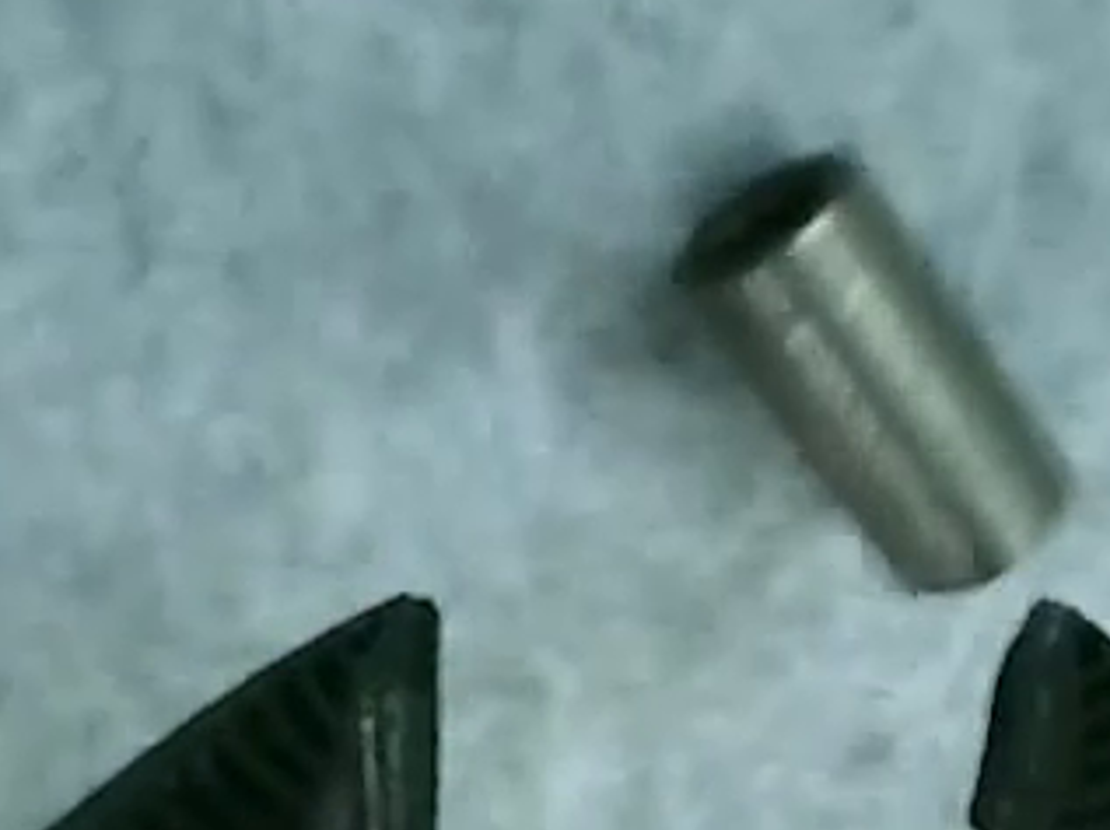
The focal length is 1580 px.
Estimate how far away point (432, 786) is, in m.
0.112
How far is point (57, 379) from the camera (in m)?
0.136
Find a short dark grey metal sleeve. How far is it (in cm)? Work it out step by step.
Location: (873, 379)
Opposite edges: (740, 188), (1016, 563)
Apparent span = √((1016 − 740)² + (563 − 188)²) = 466 px
Physical span ≈ 3.8 cm
Depth = focal length × physical span ÷ apparent span = 1580 × 3.8 ÷ 466 = 12.9 cm
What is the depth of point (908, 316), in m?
0.121
